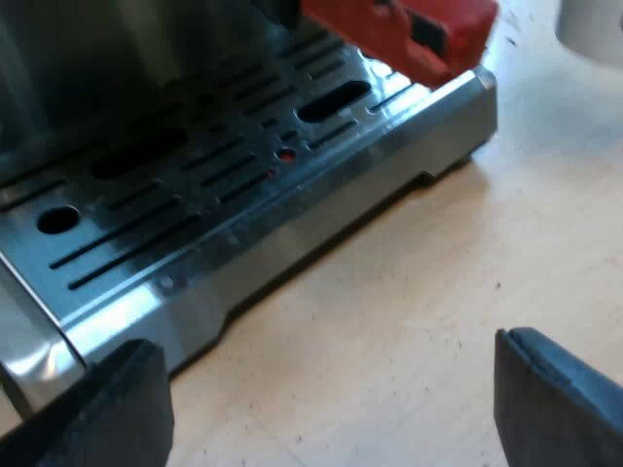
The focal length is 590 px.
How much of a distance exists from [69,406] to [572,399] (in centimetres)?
7.5

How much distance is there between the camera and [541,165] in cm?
40.3

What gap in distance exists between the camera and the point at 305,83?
1.192 feet

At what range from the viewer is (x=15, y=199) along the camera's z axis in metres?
0.28

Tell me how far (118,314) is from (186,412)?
0.06m

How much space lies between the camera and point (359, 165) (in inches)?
12.59

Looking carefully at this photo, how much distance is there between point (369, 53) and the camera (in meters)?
0.14

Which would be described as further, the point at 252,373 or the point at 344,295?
the point at 344,295

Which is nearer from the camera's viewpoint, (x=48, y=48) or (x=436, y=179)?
(x=48, y=48)

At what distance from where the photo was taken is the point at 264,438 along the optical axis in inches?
10.50

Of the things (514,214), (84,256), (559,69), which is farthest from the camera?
(559,69)

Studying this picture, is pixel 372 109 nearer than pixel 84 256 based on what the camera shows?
No

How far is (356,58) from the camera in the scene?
38.3cm

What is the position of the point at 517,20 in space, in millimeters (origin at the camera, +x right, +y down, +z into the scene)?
(181, -208, 544)

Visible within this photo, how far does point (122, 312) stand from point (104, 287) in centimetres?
1.5

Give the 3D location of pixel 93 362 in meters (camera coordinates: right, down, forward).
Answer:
(-0.089, 0.045, 0.236)

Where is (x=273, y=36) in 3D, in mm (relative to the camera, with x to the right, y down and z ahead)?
(-31, -141, 395)

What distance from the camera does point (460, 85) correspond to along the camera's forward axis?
1.198 feet

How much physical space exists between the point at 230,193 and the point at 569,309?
0.627 feet

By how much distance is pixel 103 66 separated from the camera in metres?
0.31

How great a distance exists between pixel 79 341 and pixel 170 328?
0.128 ft

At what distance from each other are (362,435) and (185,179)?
15.1cm

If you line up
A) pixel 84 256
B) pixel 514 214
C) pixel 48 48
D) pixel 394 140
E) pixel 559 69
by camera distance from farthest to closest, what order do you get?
1. pixel 559 69
2. pixel 514 214
3. pixel 394 140
4. pixel 48 48
5. pixel 84 256
